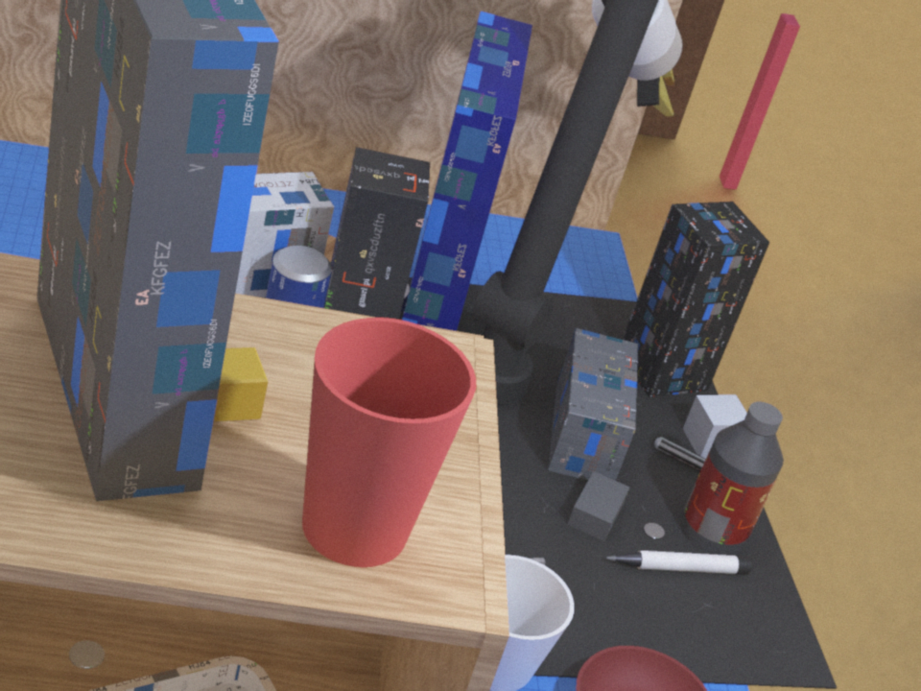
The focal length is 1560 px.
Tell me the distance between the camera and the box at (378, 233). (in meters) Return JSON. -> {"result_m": 1.37}
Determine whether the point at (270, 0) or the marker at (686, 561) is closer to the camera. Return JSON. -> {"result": "marker at (686, 561)"}
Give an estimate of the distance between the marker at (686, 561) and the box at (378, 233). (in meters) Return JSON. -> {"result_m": 0.40}
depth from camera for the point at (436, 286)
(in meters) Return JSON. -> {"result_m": 1.45}
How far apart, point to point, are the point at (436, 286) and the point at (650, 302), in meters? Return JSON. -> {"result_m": 0.24}
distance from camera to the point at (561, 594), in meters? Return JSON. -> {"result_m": 1.22}
